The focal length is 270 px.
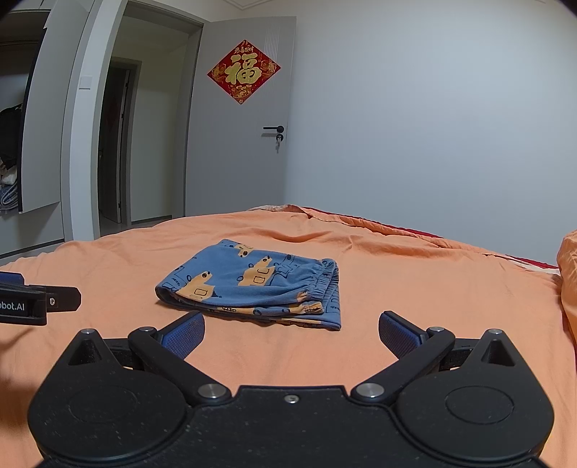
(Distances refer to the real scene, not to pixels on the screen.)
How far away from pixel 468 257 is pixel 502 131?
1.25 metres

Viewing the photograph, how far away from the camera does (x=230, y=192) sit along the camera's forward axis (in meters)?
2.06

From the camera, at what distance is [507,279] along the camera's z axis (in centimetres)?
46.2

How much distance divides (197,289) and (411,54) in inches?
77.51

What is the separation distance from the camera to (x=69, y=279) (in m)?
0.33

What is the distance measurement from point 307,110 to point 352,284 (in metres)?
1.77

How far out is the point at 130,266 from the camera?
1.327 ft

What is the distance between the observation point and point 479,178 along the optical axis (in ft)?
4.23

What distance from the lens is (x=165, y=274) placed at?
39.5cm

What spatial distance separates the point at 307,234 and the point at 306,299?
1.057 feet

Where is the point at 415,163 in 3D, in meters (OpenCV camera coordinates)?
(0.780, -0.527, 1.504)

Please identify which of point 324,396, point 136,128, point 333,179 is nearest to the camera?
point 324,396

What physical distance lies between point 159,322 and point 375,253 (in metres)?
0.44

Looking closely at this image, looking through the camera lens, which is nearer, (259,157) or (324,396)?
(324,396)

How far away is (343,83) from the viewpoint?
1640 mm

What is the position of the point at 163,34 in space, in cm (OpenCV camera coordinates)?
(-143.0, -238.4, 202.0)

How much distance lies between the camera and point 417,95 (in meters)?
1.41

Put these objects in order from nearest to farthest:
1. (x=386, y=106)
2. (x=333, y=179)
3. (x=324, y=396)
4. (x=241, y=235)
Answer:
(x=324, y=396) → (x=241, y=235) → (x=386, y=106) → (x=333, y=179)

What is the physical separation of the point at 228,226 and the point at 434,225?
4.389 ft

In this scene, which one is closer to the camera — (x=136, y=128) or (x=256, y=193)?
(x=256, y=193)

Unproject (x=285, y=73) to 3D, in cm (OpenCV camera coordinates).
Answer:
(-5.2, -133.9, 175.7)

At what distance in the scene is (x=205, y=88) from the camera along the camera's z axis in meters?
1.85
